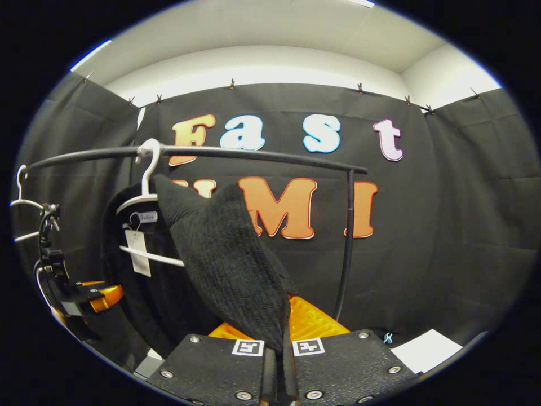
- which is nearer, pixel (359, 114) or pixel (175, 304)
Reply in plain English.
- Going with pixel (175, 304).
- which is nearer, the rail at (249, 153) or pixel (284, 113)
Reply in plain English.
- Going with the rail at (249, 153).
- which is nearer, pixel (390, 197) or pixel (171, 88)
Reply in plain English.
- Going with pixel (390, 197).
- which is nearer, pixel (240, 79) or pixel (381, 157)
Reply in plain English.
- Going with pixel (381, 157).
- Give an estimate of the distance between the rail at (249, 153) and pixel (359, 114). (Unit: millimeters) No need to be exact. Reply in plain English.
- Estimated: 915 millimetres.
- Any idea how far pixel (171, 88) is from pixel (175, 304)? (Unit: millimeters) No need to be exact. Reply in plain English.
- I'd say 1605 millimetres.
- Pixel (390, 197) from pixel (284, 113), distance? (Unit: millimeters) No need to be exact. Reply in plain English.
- Just about 780 millimetres.
